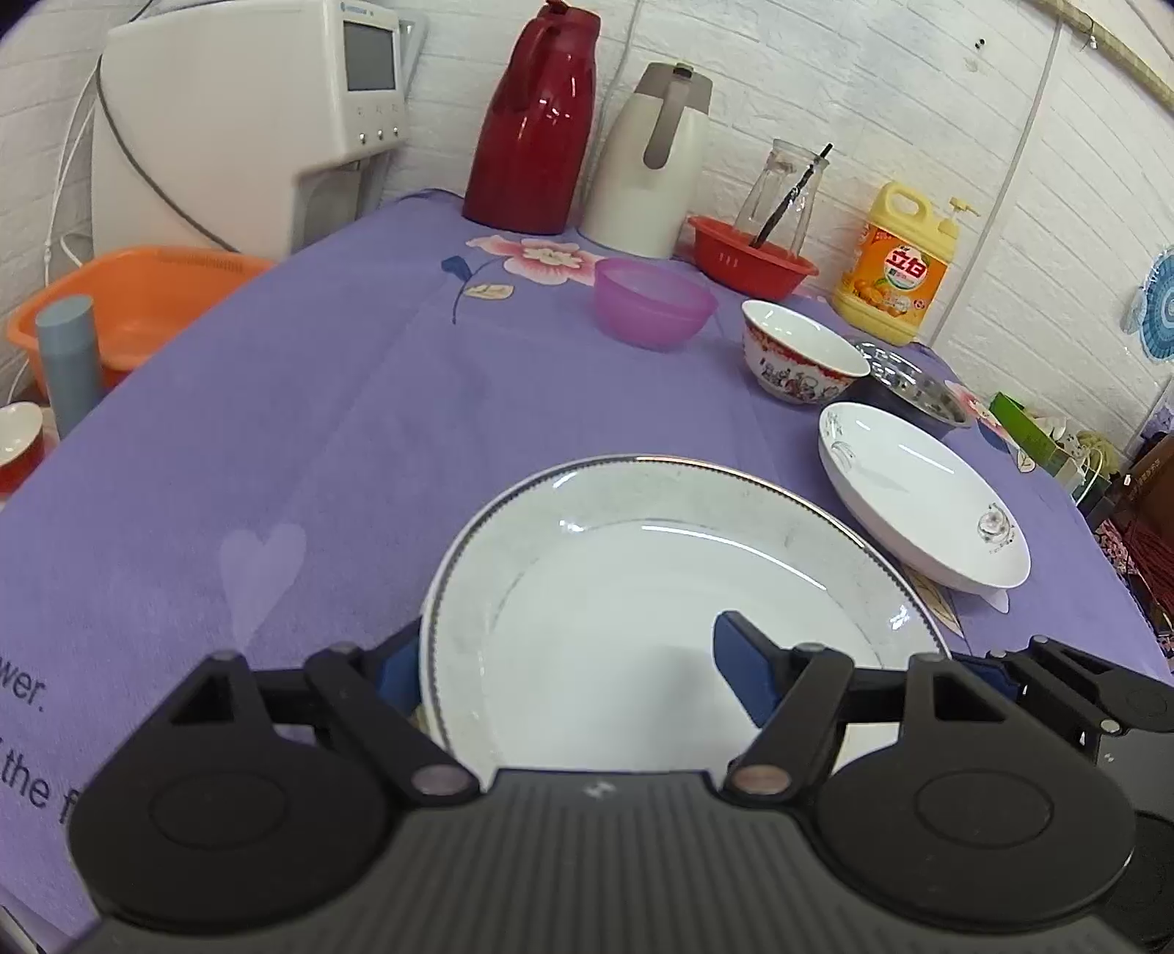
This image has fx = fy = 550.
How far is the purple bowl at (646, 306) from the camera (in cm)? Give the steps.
Physical span ~ 8.5 cm
Opposite edges: (594, 294), (707, 318)
Span in the image = sqrt((707 - 594)**2 + (318 - 294)**2) = 116 px
Distance from the camera = focal length * physical span / span in the image = 550 * 8.5 / 116 = 40.3 cm
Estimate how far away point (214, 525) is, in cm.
17.1
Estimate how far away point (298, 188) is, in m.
0.491
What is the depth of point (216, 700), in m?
0.074
